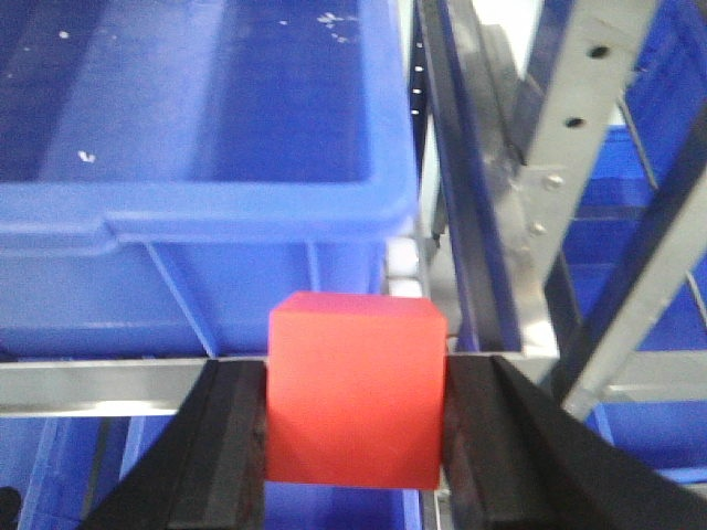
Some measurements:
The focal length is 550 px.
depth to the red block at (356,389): 0.102 m
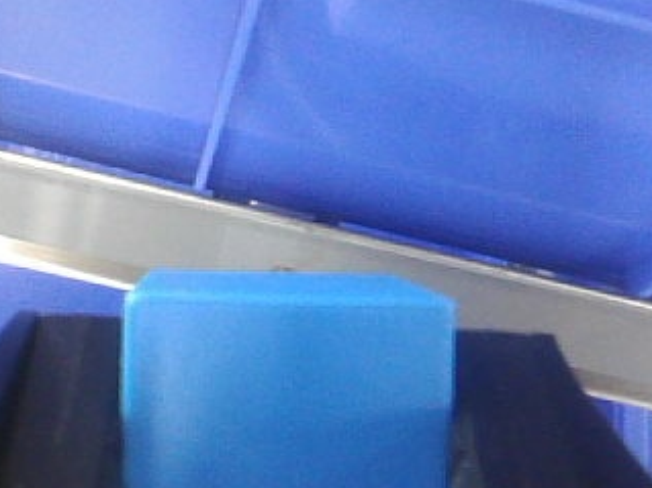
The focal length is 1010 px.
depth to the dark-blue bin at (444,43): 0.214 m
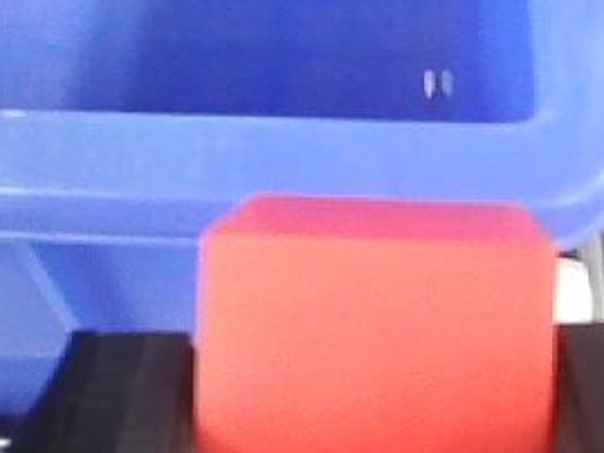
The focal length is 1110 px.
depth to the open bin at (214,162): 0.183 m
